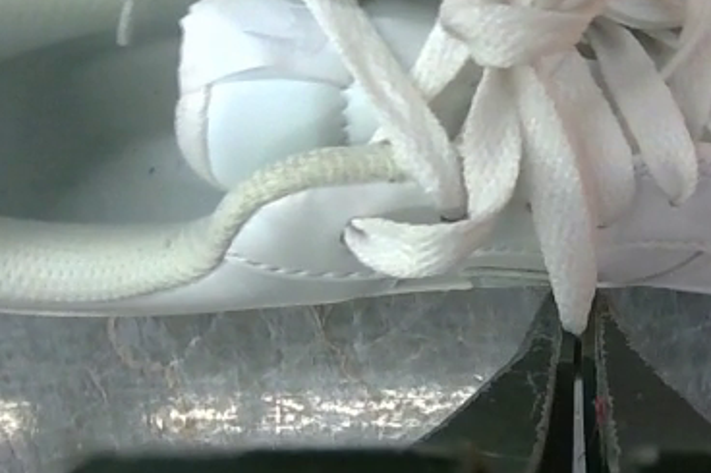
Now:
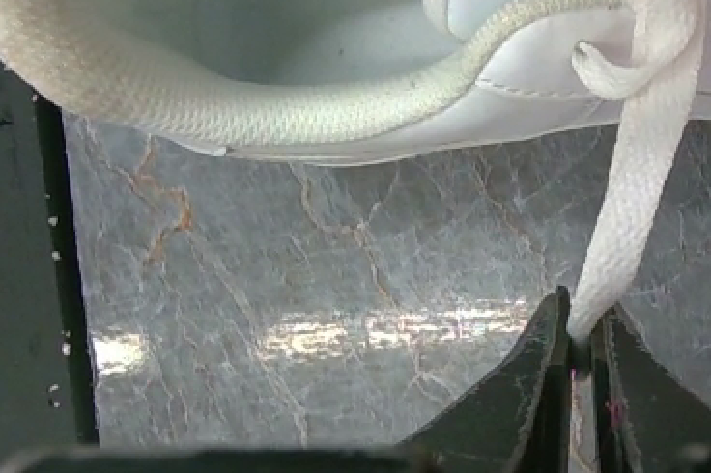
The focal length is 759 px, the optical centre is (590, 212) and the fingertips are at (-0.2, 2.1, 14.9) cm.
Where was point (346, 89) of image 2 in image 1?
[98, 238]
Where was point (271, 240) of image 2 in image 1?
[64, 373]
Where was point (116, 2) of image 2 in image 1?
out of view
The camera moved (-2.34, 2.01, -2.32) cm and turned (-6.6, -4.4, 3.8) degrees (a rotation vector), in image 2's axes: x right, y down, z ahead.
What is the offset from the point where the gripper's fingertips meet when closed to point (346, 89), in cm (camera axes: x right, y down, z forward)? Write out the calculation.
Same point in image 1: (98, 238)
Lens distortion: small
Without the rotation = (98, 238) rotated by (6.6, 4.4, -3.8) degrees = (177, 181)
Shift in x = 177 - 346 = -169 px
Pixels from centre = 177 - 590 = -413 px
Depth = (focal length * move right - pixels from centre * move ahead) / shift = (759 * (-2.34) - (-413) * (-2.32)) / (-169) = (-1776.06 - 958.16) / (-169) = -2734.22 / (-169) = 16.2 cm
Right of the camera = (x - centre x) * depth / focal length = (346 - 590) * 16.2 / 759 = -5.2 cm
Down from the camera = (y - centre y) * depth / focal length = (89 - 212) * 16.2 / 759 = -2.6 cm
From the fingertips = (right, down, depth) - fingertips = (-5.2, -2.6, 16.2) - (-0.2, 2.1, 14.9) = (-5.0, -4.7, 1.3) cm
If I closed now, would that point be between the fingertips? no
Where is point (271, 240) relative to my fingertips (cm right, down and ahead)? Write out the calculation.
Same point in image 1: (64, 373)
Lens distortion: small
Without the rotation = (64, 373) rotated by (6.6, 4.4, -3.8) degrees = (163, 308)
Shift in x = 163 - 271 = -108 px
Pixels from centre = 163 - 590 = -427 px
Depth = (focal length * move right - pixels from centre * move ahead) / shift = (759 * (-2.34) - (-427) * (-2.32)) / (-108) = (-1776.06 - 990.64) / (-108) = -2766.7 / (-108) = 25.6 cm
Right of the camera = (x - centre x) * depth / focal length = (271 - 590) * 25.6 / 759 = -10.8 cm
Down from the camera = (y - centre y) * depth / focal length = (240 - 212) * 25.6 / 759 = 0.9 cm
From the fingertips = (right, down, depth) - fingertips = (-10.8, 0.9, 25.6) - (-0.2, 2.1, 14.9) = (-10.6, -1.2, 10.7) cm
If I closed now, would that point be between the fingertips? no
